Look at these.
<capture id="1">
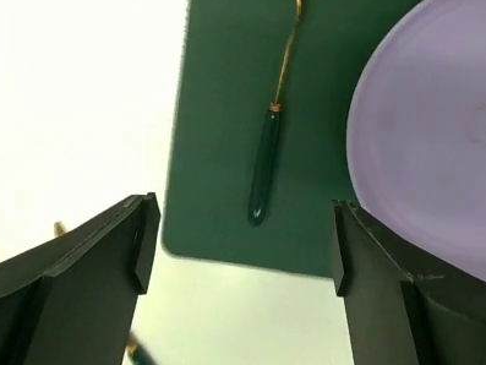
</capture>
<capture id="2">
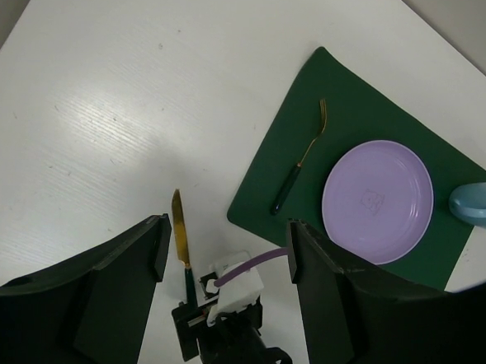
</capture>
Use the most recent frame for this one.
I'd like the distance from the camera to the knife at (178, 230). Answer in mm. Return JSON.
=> {"result_mm": 444}
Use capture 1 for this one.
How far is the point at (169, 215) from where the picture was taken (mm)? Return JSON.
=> {"result_mm": 349}
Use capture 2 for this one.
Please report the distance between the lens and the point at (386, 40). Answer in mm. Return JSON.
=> {"result_mm": 522}
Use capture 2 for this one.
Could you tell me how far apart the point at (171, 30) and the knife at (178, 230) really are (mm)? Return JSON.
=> {"result_mm": 271}
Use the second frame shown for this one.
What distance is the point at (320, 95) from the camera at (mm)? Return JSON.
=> {"result_mm": 500}
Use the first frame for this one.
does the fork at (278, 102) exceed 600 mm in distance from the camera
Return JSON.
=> {"result": false}
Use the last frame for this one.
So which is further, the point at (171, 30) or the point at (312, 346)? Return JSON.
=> {"result": "point at (171, 30)"}
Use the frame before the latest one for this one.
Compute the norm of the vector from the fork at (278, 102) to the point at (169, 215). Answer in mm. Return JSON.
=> {"result_mm": 113}
